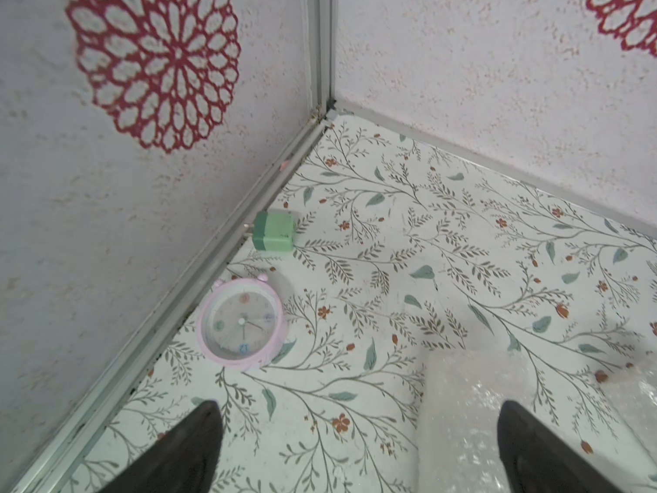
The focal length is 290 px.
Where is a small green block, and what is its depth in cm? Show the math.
Position in the image: (274, 231)
Edge pixels: (253, 229), (294, 233)
Size in pixels = √((294 − 253)² + (233 − 229)²) = 41 px
Physical size ≈ 4.7 cm
Depth = focal length × physical size / size in pixels = 290 × 4.7 / 41 = 33.2 cm
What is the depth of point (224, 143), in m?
0.362
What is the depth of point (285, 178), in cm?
42.7
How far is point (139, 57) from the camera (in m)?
0.245
